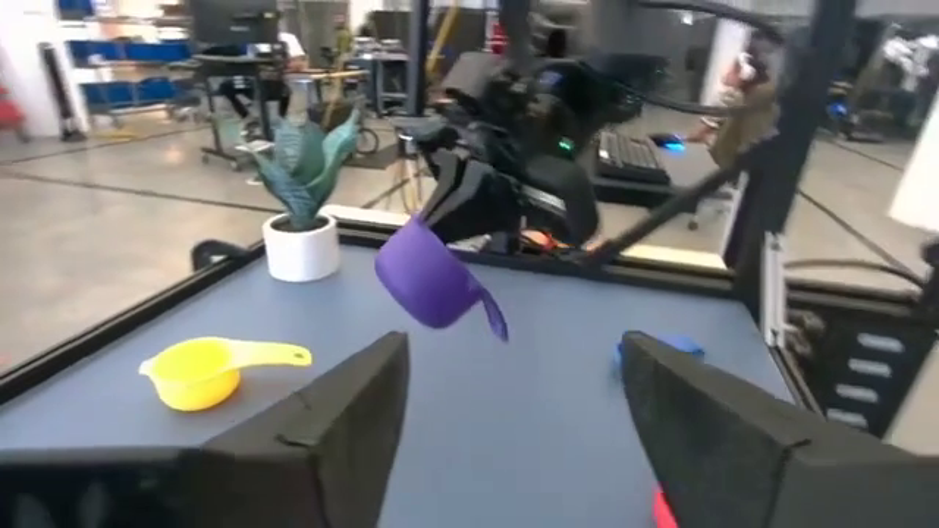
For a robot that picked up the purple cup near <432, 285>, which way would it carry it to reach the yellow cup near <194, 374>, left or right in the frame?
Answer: left
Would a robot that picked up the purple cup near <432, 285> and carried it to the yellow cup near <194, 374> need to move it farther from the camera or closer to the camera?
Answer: farther
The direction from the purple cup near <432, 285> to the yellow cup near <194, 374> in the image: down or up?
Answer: down
